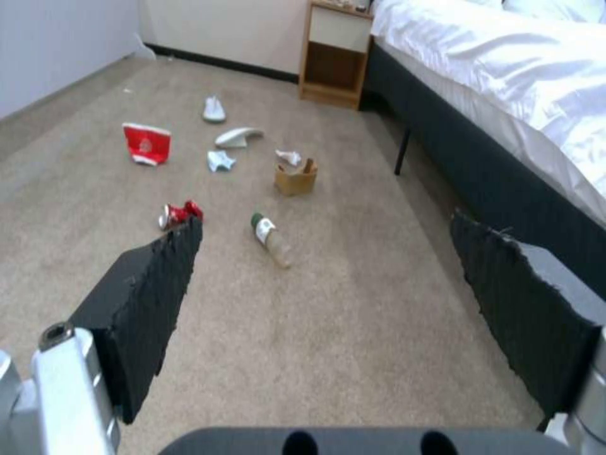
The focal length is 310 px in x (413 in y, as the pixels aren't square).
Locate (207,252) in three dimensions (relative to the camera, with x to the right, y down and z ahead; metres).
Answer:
(-0.268, 0.052, 0.855)

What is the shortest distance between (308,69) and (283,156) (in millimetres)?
979

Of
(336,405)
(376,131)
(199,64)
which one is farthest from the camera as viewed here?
(199,64)

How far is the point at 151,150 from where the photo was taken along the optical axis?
1125 millimetres

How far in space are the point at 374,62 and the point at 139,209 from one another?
151.8 centimetres

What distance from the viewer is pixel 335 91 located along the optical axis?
6.757ft

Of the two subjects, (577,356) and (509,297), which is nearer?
(577,356)

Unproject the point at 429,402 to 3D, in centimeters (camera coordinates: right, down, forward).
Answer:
(26.7, 27.9, 65.1)

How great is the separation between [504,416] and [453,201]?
837mm

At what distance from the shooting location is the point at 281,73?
7.500 feet

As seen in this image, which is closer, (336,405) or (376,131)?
(336,405)

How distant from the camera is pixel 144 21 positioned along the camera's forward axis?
2099mm

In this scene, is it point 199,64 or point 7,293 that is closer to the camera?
point 7,293

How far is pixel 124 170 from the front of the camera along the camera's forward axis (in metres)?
1.069

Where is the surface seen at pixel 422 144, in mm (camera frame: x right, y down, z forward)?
(498, -261, 1290)

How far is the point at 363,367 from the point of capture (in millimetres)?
685

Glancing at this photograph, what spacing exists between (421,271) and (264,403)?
0.606 m

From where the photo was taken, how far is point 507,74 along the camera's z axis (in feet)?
2.580

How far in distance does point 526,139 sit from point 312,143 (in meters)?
0.961

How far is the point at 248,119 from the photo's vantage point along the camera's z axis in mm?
1619

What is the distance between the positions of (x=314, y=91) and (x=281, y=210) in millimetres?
1175

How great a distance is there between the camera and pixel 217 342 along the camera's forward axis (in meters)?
0.664

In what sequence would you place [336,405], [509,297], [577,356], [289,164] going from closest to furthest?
1. [577,356]
2. [509,297]
3. [336,405]
4. [289,164]
